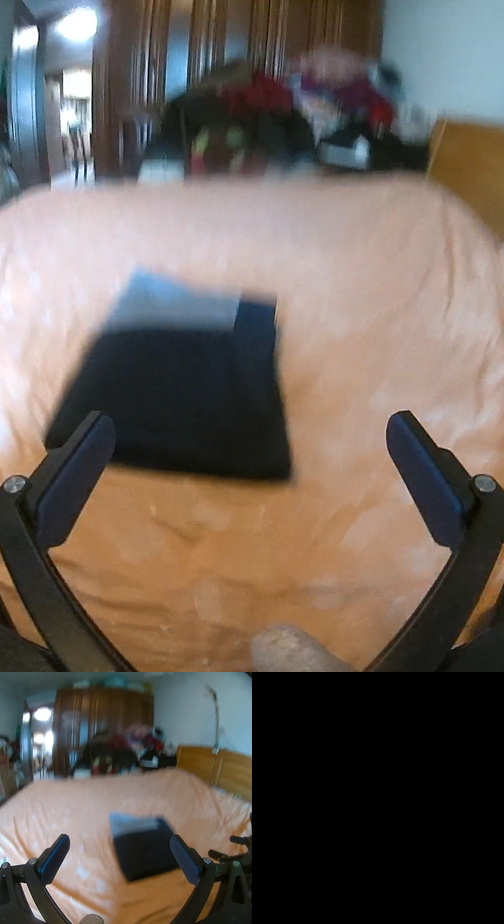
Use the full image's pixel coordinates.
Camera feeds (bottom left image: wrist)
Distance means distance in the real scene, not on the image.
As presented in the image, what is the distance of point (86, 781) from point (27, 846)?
0.967 m

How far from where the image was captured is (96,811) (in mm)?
683

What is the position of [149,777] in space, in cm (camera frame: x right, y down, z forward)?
(27.0, -23.0, 136.1)

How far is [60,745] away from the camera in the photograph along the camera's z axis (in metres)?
1.782

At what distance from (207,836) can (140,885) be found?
0.439 metres

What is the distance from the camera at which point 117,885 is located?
28.1cm

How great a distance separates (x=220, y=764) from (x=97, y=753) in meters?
1.597

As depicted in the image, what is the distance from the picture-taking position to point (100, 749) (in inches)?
63.38

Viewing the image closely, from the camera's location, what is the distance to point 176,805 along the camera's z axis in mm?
777

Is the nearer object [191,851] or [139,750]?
[191,851]

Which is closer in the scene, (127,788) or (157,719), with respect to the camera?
(127,788)

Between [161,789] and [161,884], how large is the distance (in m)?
0.871

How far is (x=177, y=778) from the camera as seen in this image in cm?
116.5

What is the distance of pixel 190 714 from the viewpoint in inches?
46.77

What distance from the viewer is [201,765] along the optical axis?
3.879ft

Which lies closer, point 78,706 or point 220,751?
point 220,751

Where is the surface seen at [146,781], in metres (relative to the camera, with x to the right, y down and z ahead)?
(0.219, -0.181, 1.278)
